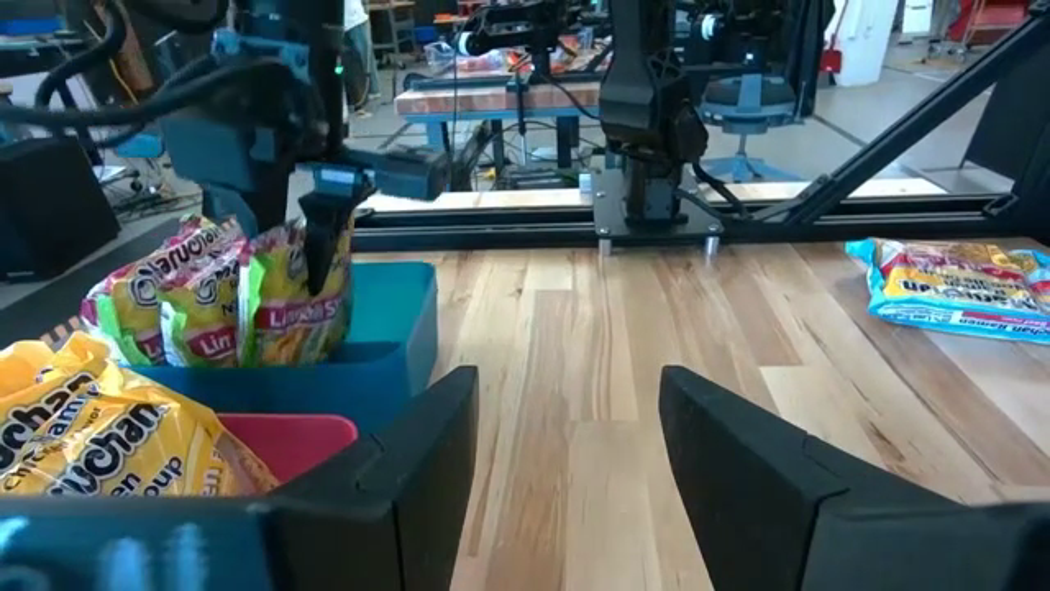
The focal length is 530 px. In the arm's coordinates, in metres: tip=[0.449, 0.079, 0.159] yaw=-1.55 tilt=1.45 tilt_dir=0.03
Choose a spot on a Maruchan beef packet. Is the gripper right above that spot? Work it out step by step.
Maruchan beef packet: at (963, 288)
Going straight down, the gripper lands: below the image
Offset right in the image ≈ 0.304 m
Offset up in the image ≈ 0.264 m
Image right, in the arm's axes = (cos(yaw), sin(yaw)) = (cos(-1.55), sin(-1.55)) = (0.021, -1.000)
Image up, in the arm's axes = (-sin(yaw), cos(yaw)) = (1.000, 0.021)
Move = offset right · image right + offset up · image up = 0.304 · (0.021, -1.000) + 0.264 · (1.000, 0.021) = (0.270, -0.298) m
Target = tip + move = (0.449, 0.079) + (0.270, -0.298) = (0.719, -0.219) m
Length of the move = √(0.270² + (-0.298)²) = 0.402 m
Lined up (within 0.02 m)? 0.402 ≥ 0.02, so no
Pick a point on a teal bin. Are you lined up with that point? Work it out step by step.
Teal bin: at (358, 386)
Going straight down, the gripper lands: below the image
Offset right in the image ≈ -0.118 m
Offset up in the image ≈ 0.159 m
Image right, in the arm's axes = (cos(yaw), sin(yaw)) = (cos(-1.55), sin(-1.55)) = (0.021, -1.000)
Image up, in the arm's axes = (-sin(yaw), cos(yaw)) = (1.000, 0.021)
Move = offset right · image right + offset up · image up = -0.118 · (0.021, -1.000) + 0.159 · (1.000, 0.021) = (0.157, 0.121) m
Target = tip + move = (0.449, 0.079) + (0.157, 0.121) = (0.606, 0.200) m
Length of the move = √(0.157² + 0.121²) = 0.198 m
Lined up (within 0.02 m)? 0.198 ≥ 0.02, so no
